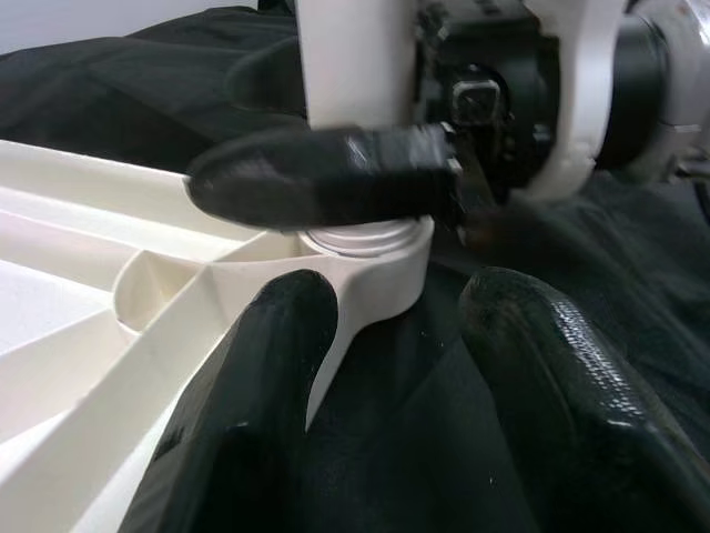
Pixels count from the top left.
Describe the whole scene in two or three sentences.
A white plastic piece with raised ribs and a rounded corner lies on the left, on wrinkled black cloth. An upright white post meets a round socket at that corner, with a black-and-white robotic device reaching in from the upper right. Two dark gripper fingers extend up from the bottom of the view.
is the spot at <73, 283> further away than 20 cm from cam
No.
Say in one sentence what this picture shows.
Black robotic fingers are around the corner of a ribbed white plastic piece, where an upright white post meets a round socket, with dark cloth underneath.
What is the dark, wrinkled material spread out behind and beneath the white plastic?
It is a black cloth.
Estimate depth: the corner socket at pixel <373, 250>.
Maybe 12.5 cm.
